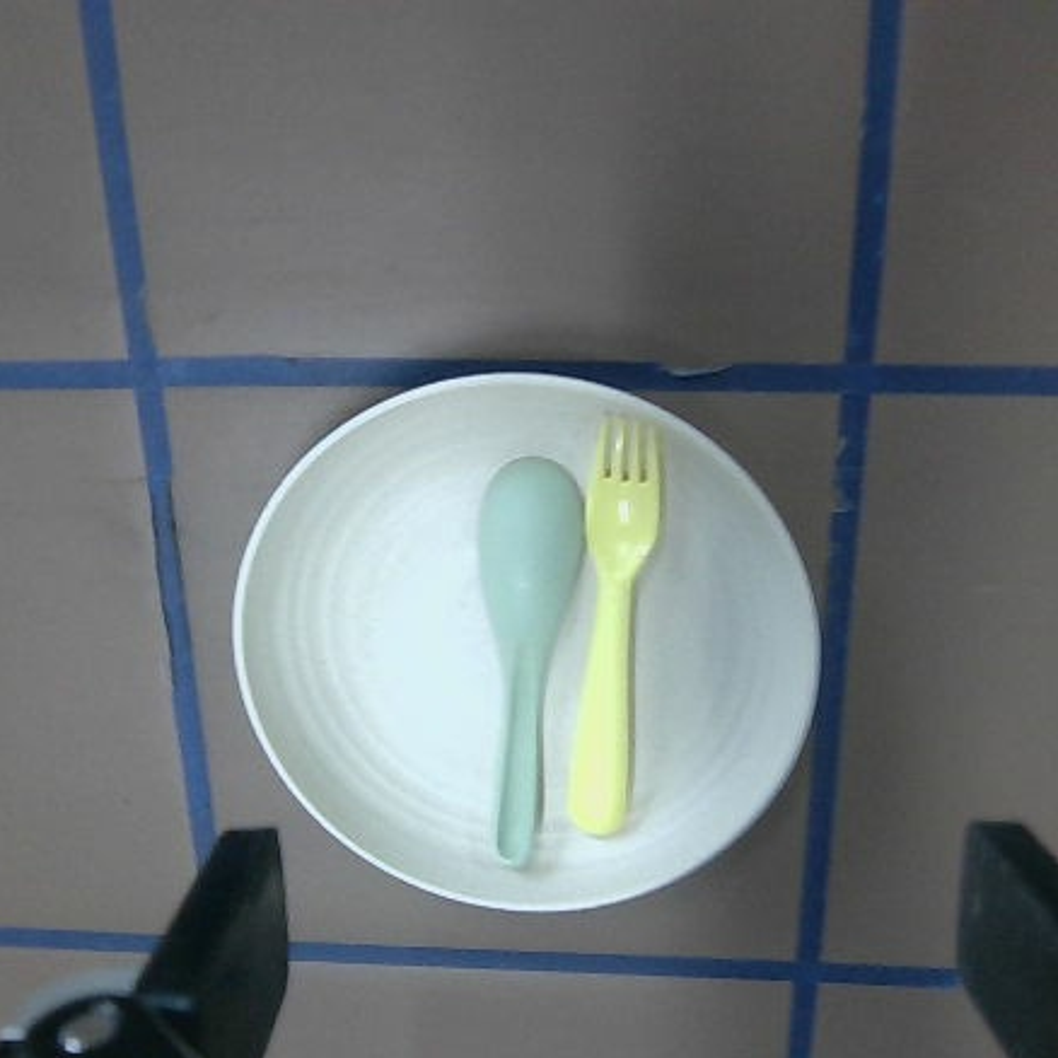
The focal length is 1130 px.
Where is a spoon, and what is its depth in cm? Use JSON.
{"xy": [532, 508], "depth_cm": 38.5}
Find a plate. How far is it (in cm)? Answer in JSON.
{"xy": [365, 663], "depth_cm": 41.9}
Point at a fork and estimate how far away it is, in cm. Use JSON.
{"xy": [629, 460], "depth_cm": 37.7}
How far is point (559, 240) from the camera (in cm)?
36.5
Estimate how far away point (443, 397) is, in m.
0.369
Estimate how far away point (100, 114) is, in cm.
36.0
